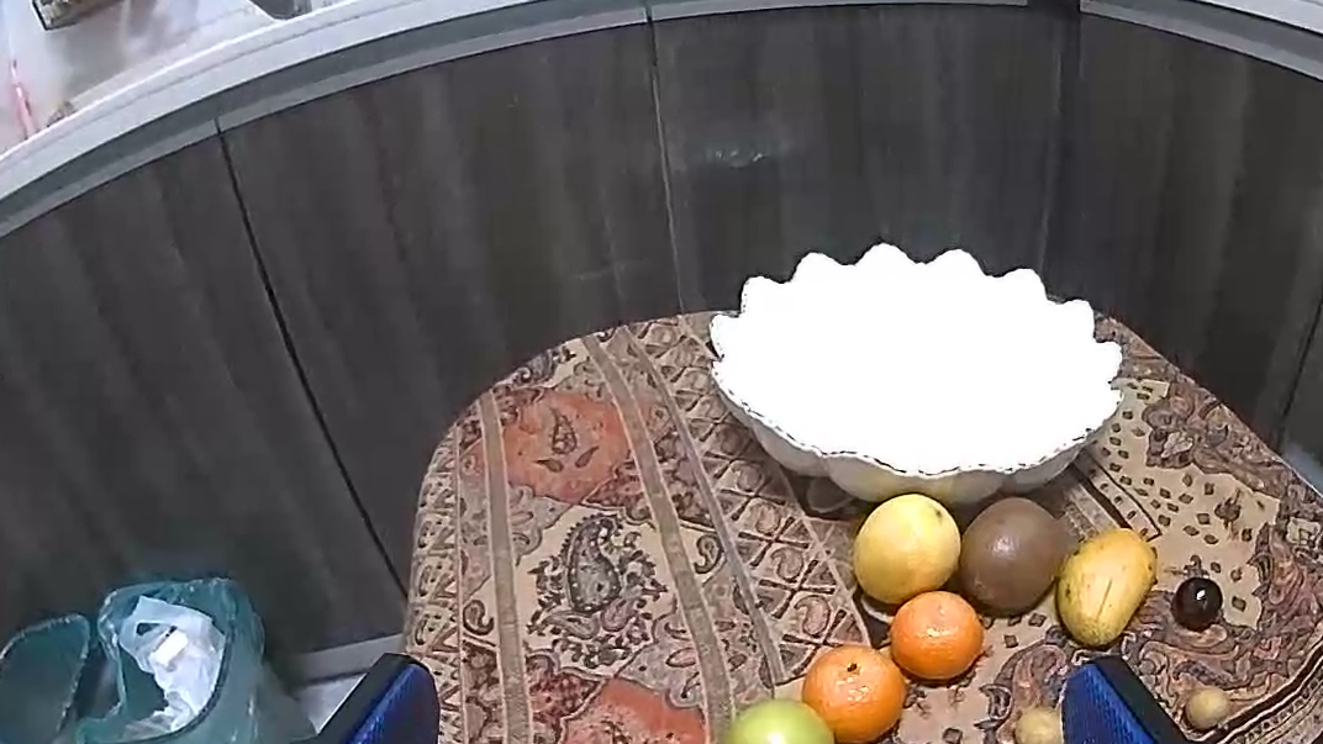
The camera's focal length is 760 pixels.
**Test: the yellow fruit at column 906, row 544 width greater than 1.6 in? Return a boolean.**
true

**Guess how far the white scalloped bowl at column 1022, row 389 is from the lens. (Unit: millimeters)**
539 mm

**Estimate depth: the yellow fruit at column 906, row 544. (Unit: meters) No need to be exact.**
0.38 m

